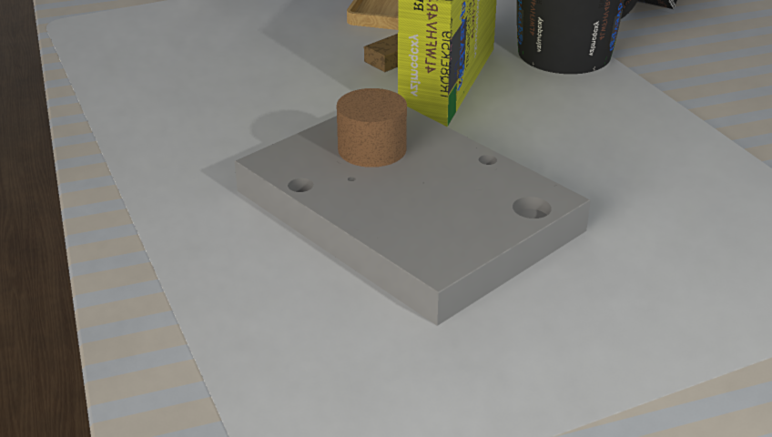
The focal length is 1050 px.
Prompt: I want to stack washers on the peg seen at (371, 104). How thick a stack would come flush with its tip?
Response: 0.035 meters

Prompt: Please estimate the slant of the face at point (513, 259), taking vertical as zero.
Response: 0 deg

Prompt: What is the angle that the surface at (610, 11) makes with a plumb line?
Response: 2 deg

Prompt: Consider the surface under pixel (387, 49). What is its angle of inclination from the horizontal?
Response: 2 deg

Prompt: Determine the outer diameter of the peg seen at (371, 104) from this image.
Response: 0.047 meters

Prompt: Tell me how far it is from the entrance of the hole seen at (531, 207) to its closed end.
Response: 0.009 meters

